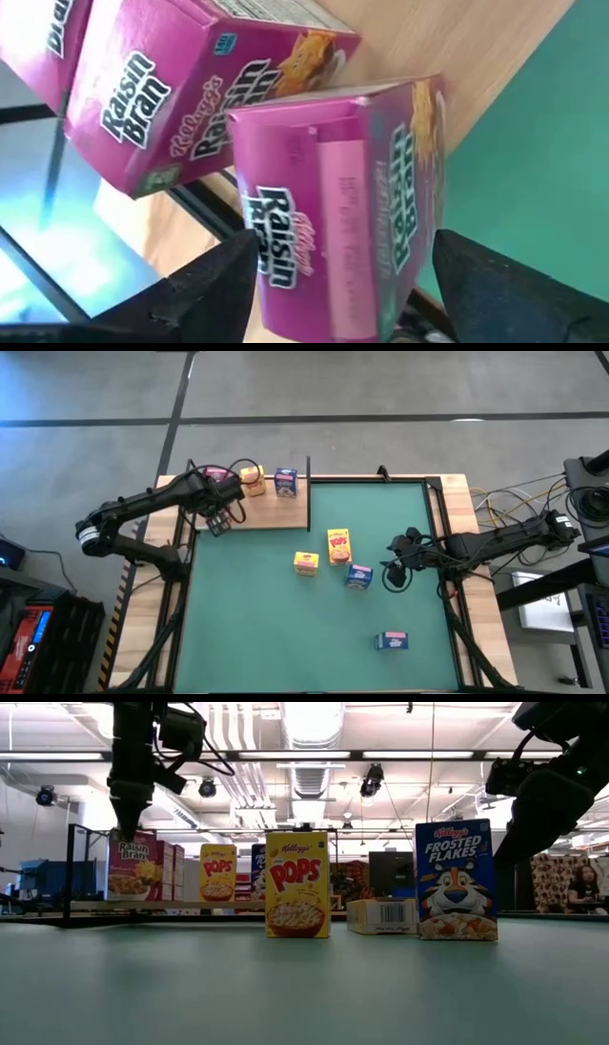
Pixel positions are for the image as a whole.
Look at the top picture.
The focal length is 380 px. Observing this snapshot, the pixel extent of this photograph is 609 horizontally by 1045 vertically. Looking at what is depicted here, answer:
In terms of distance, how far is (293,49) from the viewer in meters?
0.149

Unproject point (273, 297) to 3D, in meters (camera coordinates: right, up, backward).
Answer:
(-0.009, -0.036, -0.109)

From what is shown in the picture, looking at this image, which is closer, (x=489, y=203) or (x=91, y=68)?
(x=91, y=68)

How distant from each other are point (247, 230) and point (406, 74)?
13.7 cm

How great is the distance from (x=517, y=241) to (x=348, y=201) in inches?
7.58

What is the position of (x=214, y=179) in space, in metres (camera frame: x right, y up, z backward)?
(-0.079, -0.008, -0.340)

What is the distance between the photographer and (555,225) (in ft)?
0.738

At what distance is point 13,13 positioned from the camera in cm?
13.5

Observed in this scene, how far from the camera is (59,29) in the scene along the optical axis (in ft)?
0.415

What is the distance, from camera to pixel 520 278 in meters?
0.073

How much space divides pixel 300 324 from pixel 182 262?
0.314 meters

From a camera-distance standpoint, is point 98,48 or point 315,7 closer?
point 98,48

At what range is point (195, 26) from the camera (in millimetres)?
104

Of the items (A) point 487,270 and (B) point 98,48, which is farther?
(B) point 98,48

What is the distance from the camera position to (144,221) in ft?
1.314

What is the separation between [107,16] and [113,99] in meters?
0.025

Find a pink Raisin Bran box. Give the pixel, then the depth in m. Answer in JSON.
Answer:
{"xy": [337, 229], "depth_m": 0.096}

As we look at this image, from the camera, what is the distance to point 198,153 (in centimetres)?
15.0
